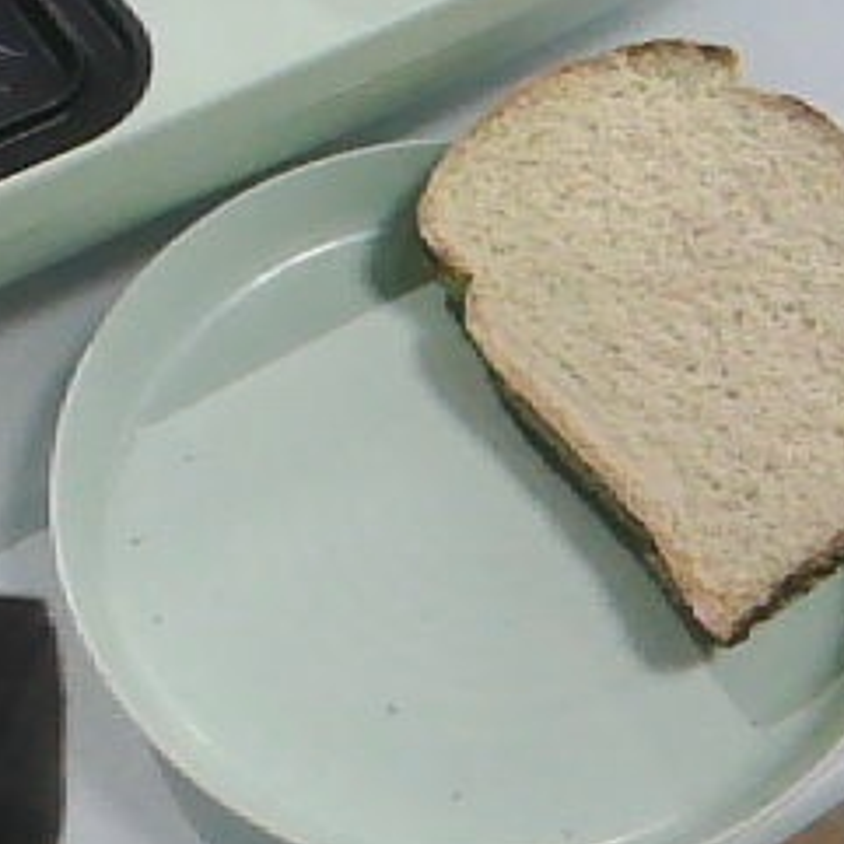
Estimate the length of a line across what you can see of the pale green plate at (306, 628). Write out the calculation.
Real size ≈ 17.9 cm
Opposite edges: (121, 305), (775, 829)
Size in pixels = √((775 - 121)² + (829 - 305)²) = 838 px
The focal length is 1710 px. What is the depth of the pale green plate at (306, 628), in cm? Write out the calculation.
Distance from the camera = focal length × real size / size in pixels = 1710 × 17.9 / 838 = 36.5 cm
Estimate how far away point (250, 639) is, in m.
0.359
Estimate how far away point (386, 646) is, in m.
0.361
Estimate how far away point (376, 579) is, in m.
0.371
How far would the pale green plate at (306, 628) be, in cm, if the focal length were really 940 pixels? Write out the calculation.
Distance from the camera = focal length × real size / size in pixels = 940 × 17.9 / 838 = 20.1 cm
